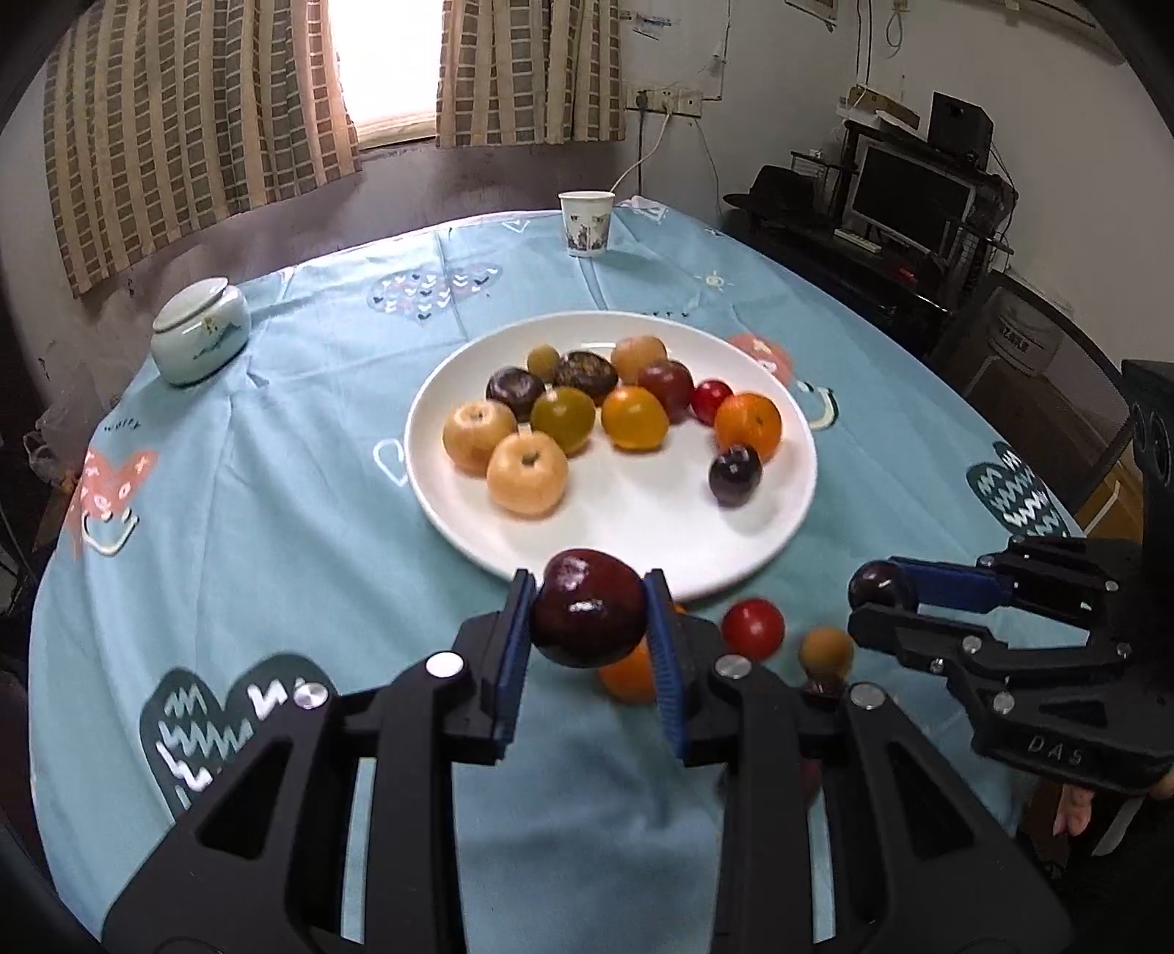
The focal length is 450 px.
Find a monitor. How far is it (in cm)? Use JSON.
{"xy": [913, 195], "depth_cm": 94.4}
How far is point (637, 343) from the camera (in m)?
0.316
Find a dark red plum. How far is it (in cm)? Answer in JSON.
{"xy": [588, 617], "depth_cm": 10.4}
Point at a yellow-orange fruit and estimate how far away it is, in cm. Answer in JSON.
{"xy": [634, 416], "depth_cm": 27.1}
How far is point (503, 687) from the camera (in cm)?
7.7
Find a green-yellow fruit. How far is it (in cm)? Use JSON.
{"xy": [563, 416], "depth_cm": 26.4}
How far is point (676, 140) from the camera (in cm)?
105.6
